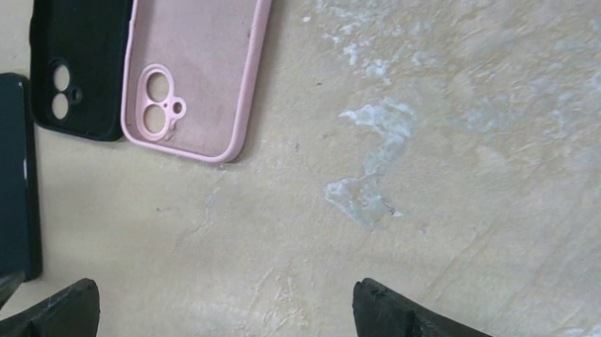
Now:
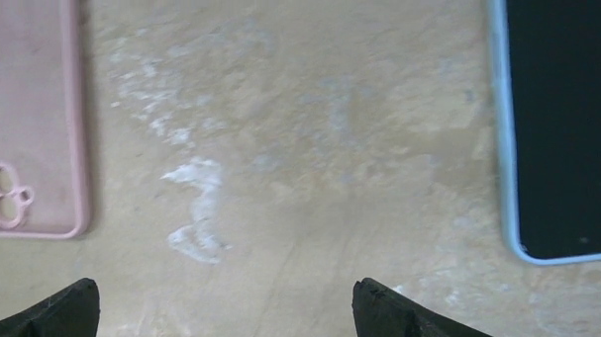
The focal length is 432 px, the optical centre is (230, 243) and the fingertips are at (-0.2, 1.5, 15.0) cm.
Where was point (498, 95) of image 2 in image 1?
out of view
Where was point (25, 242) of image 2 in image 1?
[164, 159]
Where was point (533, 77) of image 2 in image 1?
out of view
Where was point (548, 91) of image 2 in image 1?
out of view
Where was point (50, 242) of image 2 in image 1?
[190, 164]
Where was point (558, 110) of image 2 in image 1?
out of view
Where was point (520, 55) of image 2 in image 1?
out of view
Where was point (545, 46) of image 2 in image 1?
out of view
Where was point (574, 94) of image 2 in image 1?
out of view
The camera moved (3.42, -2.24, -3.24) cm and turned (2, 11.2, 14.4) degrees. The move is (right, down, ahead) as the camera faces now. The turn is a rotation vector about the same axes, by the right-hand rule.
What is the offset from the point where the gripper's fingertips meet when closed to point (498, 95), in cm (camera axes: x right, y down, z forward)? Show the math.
Same point in image 1: out of view, so can't triangulate
Depth by eye ≈ 19.4 cm
Right of the camera ≈ 12.2 cm
Down from the camera ≈ -6.8 cm
From the fingertips = (right, down, depth) − fingertips = (12.2, -6.8, 19.4) − (-0.2, 1.5, 15.0) = (12.4, -8.3, 4.4) cm
Would closing now pinch that exact spot? no
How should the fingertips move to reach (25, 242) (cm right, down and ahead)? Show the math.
Same point in image 1: (164, 159)
Lens distortion: small
Corrected for the turn = (164, 159) rotated by (-2, -11.2, -14.4) degrees = (57, 201)
Shift in y = 201 − 242 = -41 px
Pixels from centre = 201 − 243 = -42 px
Depth = (focal length × move down − pixels from centre × move ahead) / shift = (432 × (-2.24) − (-42) × (-3.24)) / (-41) = (-967.68 − 136.08) / (-41) = -1103.76 / (-41) = 26.9 cm
Right of the camera ≈ -12.9 cm
Down from the camera ≈ 0.0 cm
From the fingertips = (right, down, depth) − fingertips = (-12.9, 0.0, 26.9) − (-0.2, 1.5, 15.0) = (-12.7, -1.5, 11.9) cm
Would closing now pinch that exact spot? no
